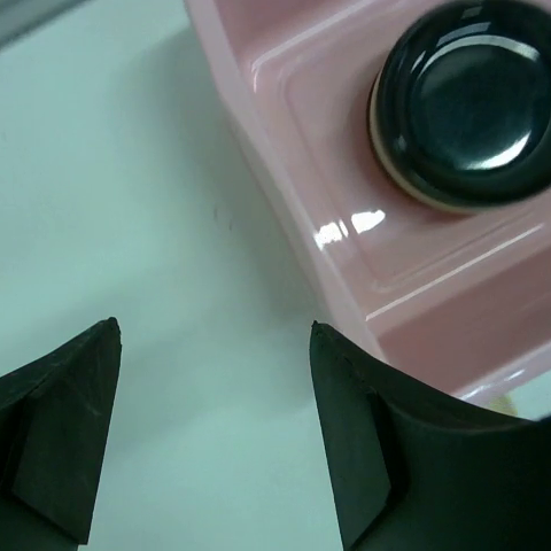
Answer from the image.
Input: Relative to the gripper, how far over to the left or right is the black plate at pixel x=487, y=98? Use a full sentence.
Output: Seen from the wrist camera, the black plate is offset from the fingertips by 19.3 cm to the right.
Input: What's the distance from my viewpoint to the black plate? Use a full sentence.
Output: The camera is separated from the black plate by 32.8 cm.
